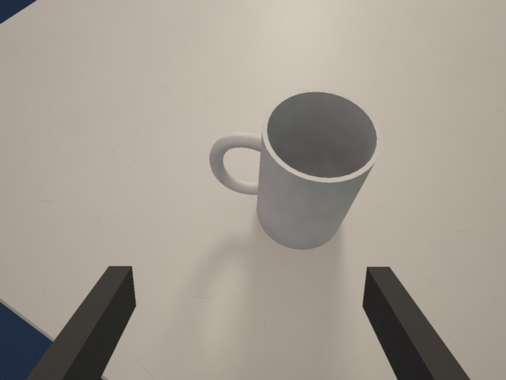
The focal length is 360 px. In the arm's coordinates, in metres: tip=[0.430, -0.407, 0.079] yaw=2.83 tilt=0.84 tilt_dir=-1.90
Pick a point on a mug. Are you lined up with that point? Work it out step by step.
Mug: at (310, 148)
Spot straight below the gripper: (245, 352)
Gap right in the picture ≈ 0.051 m
Gap up in the picture ≈ 0.145 m
Picture right, in the arm's axes = (cos(yaw), sin(yaw)) = (cos(2.83), sin(2.83)) = (-0.952, 0.307)
Picture up, in the arm's axes = (-sin(yaw), cos(yaw)) = (-0.307, -0.952)
Move = gap right · picture right + gap up · picture up = 0.051 · (-0.952, 0.307) + 0.145 · (-0.307, -0.952) = (-0.093, -0.122) m
Target = tip + move = (0.430, -0.407) + (-0.093, -0.122) = (0.337, -0.529) m
Distance to move = √((-0.093)² + (-0.122)²) = 0.153 m
Lined up (within 0.02 m)? 0.153 ≥ 0.02, so no
